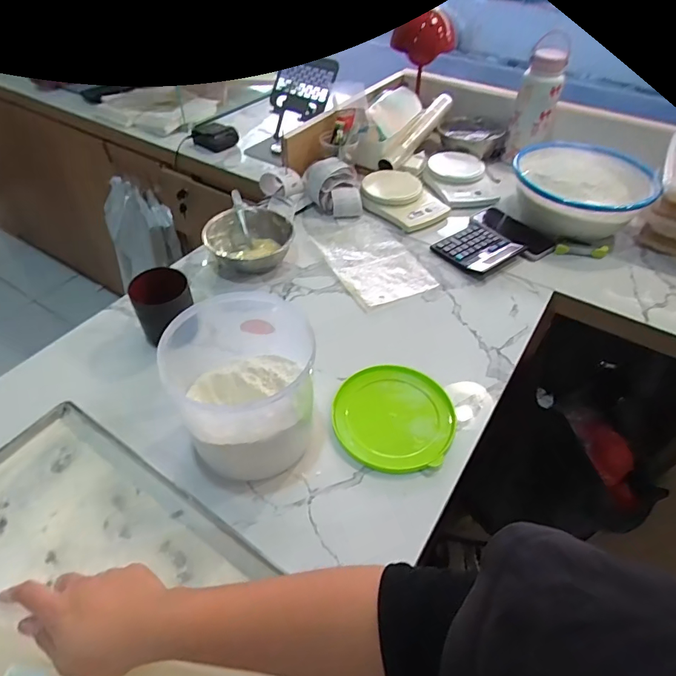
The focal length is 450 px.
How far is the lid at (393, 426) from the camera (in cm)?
60.0
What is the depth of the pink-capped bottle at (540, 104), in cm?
105.0
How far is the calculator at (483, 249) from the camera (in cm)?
86.1
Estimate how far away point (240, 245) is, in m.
0.789
